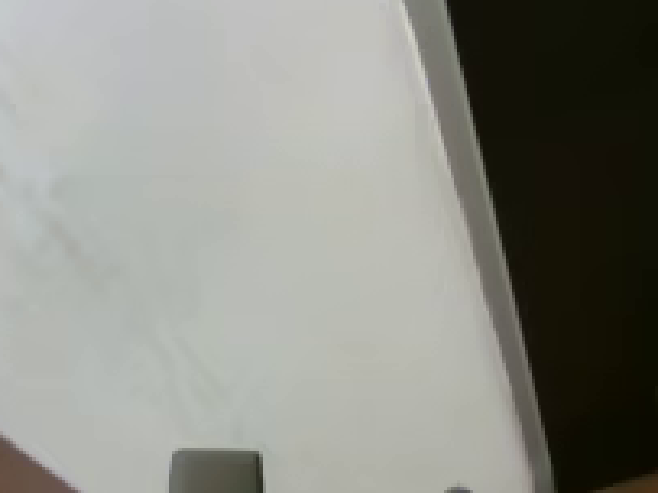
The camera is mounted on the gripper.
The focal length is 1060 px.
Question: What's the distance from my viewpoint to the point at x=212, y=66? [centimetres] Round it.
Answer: Approx. 51 centimetres

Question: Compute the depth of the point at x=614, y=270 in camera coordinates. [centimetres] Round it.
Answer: Approx. 98 centimetres

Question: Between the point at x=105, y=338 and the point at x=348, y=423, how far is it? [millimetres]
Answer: Approx. 263 millimetres

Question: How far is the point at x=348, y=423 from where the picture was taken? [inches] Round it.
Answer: Approx. 34 inches

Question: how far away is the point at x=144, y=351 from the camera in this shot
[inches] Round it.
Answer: Approx. 28 inches

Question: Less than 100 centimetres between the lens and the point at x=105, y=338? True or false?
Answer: True

